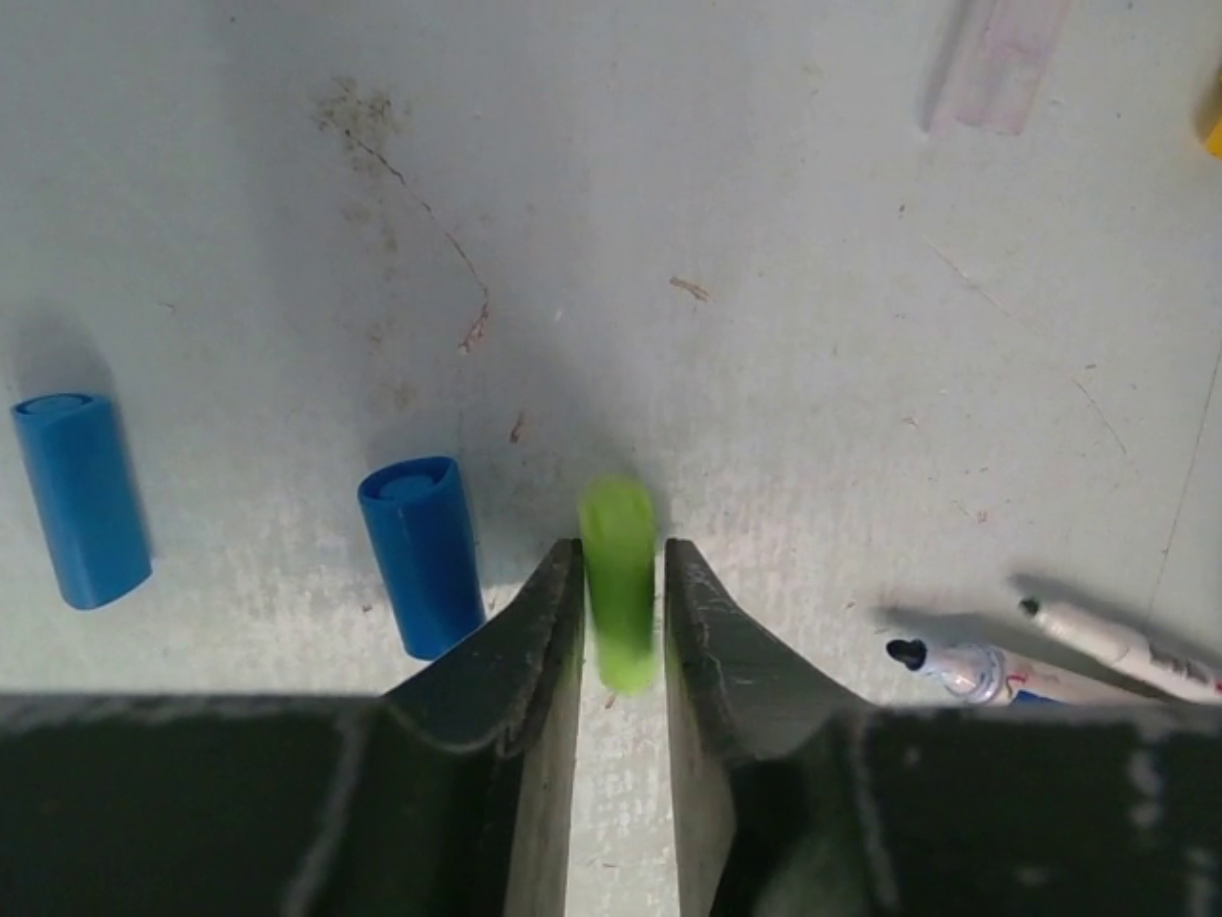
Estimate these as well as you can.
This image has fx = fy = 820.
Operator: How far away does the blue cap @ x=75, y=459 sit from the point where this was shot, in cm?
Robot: It's 11.7cm away.
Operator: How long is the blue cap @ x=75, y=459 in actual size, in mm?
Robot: Approximately 32mm.
